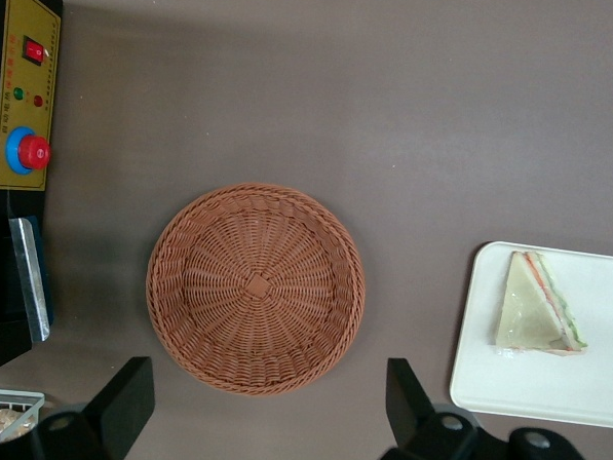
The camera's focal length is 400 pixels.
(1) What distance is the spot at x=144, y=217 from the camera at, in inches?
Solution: Estimated at 22.4 inches.
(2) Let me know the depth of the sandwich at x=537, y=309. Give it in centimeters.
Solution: Looks like 59.5 centimeters.
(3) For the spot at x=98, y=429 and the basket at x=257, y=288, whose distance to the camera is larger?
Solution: The basket at x=257, y=288 is the more distant one.
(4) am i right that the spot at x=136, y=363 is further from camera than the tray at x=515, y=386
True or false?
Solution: False.
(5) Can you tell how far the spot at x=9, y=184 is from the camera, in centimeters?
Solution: Roughly 46.8 centimeters.
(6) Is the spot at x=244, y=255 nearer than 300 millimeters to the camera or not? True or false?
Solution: False.
